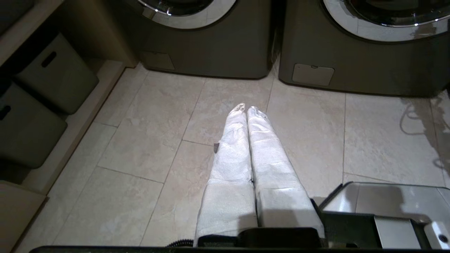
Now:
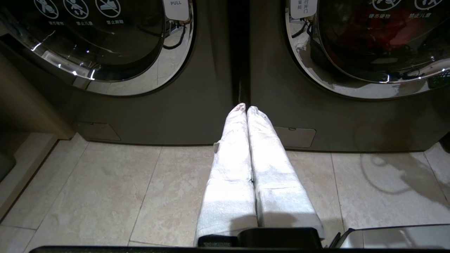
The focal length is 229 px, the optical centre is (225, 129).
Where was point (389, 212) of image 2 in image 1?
[383, 139]
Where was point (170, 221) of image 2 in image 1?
[211, 130]
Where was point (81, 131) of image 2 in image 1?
[144, 60]
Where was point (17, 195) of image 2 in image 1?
[102, 104]
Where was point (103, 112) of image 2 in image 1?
[166, 43]
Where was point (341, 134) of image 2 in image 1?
[355, 74]
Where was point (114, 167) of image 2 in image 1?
[169, 90]
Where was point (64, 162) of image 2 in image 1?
[131, 84]
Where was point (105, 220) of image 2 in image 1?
[164, 125]
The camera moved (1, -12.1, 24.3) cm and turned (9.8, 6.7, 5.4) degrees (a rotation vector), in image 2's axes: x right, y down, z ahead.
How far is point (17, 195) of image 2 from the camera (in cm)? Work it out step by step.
Same point in image 1: (102, 104)
Lens distortion: small
With the camera's turn undone = (102, 104) rotated by (-9.8, -6.7, -5.4) degrees = (65, 157)
Parallax in x = 65 - 17 = 48 px
Pixels from centre = 65 - 225 = -160 px
Depth = (focal length × move right - pixels from centre × move ahead) / parallax = (229 × 1 - (-160) × 24.3) / 48 = (229 - (-3888)) / 48 = 4117 / 48 = 85.8 cm
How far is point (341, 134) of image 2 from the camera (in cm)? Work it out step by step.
Same point in image 1: (355, 74)
Lens distortion: small
With the camera's turn undone = (355, 74) rotated by (-9.8, -6.7, -5.4) degrees = (315, 106)
Parallax in y = 106 - 134 = -28 px
Pixels from centre = 106 - 129 = -23 px
Depth = (focal length × move down - pixels from centre × move ahead) / parallax = (229 × (-12.1) - (-23) × 24.3) / (-28) = (-2770.9 - (-558.9)) / (-28) = -2212 / (-28) = 79.0 cm
